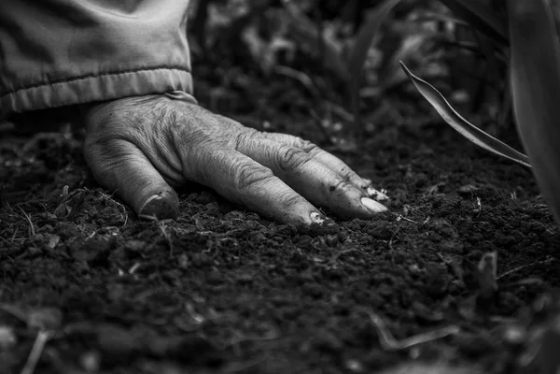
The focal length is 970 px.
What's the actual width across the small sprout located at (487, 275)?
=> 8 mm
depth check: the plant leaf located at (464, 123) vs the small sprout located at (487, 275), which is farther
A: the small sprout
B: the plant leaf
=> B
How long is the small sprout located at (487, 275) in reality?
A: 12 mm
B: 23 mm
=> B
